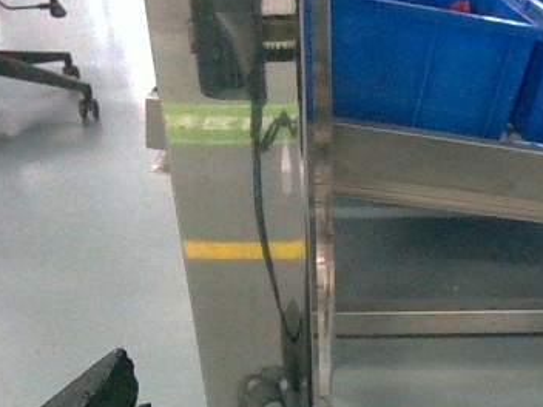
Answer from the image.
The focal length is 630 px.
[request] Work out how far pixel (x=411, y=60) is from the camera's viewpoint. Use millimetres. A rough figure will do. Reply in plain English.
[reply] Approximately 805 millimeters.
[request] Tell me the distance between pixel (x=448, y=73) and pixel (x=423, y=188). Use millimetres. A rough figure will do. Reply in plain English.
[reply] I'd say 159 millimeters.
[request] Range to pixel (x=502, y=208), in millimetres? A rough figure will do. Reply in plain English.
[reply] Approximately 850 millimeters.
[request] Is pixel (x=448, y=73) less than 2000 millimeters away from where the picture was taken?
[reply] Yes
